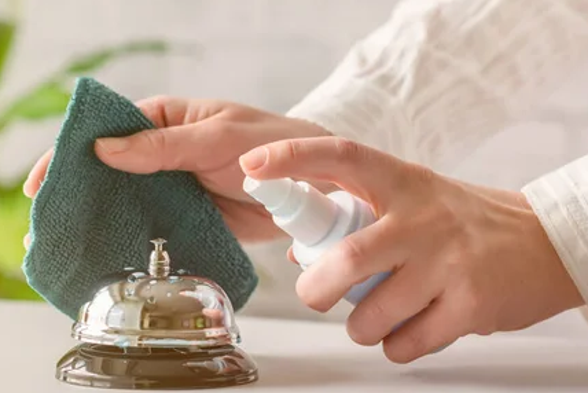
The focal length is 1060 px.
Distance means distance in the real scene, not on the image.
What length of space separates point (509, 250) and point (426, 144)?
15.0 inches

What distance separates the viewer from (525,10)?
1.11 meters

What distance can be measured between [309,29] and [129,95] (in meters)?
0.34

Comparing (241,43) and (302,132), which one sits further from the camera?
(241,43)

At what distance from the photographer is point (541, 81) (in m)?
1.13

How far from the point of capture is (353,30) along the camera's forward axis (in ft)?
5.32

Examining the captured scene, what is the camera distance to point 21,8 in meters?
1.83

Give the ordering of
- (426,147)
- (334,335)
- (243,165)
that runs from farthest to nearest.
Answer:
(426,147), (334,335), (243,165)

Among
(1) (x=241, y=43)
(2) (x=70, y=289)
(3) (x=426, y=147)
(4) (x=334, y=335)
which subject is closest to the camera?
(2) (x=70, y=289)

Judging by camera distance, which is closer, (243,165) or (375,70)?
(243,165)

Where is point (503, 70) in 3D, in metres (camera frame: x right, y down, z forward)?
(0.22, -0.13, 1.09)

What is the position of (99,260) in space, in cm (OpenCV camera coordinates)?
(-13, 4, 74)

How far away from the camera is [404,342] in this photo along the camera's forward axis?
684 mm

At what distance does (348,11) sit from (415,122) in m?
0.63

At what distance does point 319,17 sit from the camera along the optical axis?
164cm

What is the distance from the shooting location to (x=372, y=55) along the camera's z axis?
104cm

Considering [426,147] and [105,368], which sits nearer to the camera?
[105,368]

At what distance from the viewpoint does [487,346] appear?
0.83m

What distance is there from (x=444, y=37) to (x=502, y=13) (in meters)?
0.07

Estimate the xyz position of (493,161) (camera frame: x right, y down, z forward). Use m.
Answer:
(0.28, -0.05, 1.51)

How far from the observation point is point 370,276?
0.65m

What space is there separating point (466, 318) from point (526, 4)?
53 centimetres

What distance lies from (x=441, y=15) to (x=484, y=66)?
0.07m
